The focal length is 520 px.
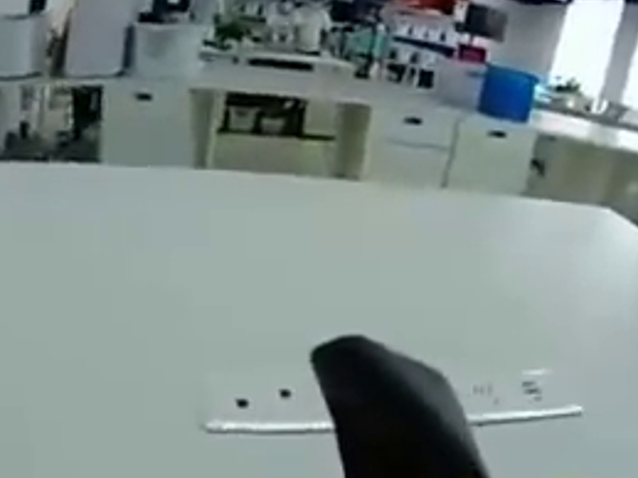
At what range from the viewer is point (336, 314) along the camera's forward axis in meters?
0.483

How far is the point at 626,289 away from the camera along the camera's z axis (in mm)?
590

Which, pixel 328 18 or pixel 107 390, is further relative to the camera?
pixel 328 18

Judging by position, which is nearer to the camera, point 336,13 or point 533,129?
point 533,129

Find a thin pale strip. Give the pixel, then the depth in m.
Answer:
(525,400), 0.374 m

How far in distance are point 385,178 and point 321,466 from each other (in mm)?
2047

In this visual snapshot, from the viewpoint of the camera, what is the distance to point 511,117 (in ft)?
7.676

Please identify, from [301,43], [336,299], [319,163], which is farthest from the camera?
[301,43]

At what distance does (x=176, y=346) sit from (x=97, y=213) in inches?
13.40

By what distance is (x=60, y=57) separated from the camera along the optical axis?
212.4cm

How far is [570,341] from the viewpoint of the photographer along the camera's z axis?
461 mm

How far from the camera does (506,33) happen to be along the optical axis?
200.31 inches

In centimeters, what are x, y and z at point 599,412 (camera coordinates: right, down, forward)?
(22.1, 14.2, 35.7)

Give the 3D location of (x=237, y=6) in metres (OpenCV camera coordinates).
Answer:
(-1.090, -2.636, 5.581)

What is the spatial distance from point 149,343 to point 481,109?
232.3 centimetres

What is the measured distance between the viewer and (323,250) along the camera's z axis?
621mm

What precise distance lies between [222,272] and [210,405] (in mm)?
212

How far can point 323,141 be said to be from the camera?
472.4 cm
